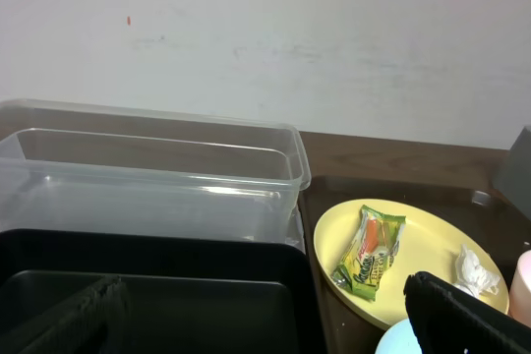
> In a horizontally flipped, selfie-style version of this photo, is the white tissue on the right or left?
left
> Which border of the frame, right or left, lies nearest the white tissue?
right
